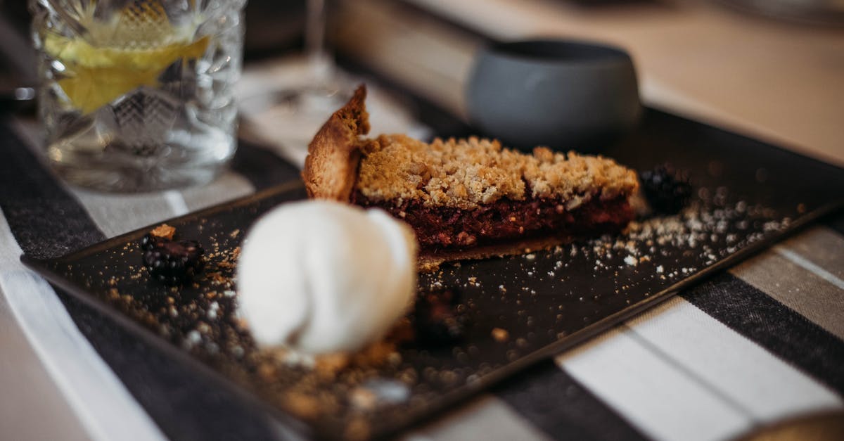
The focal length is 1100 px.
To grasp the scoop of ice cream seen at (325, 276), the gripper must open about 2.0 inches.
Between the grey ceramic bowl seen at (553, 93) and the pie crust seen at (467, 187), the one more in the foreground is the pie crust.
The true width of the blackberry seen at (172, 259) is 0.8 inches.
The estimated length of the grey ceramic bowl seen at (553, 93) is 2.8 inches.
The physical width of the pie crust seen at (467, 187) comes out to 1.7 inches.
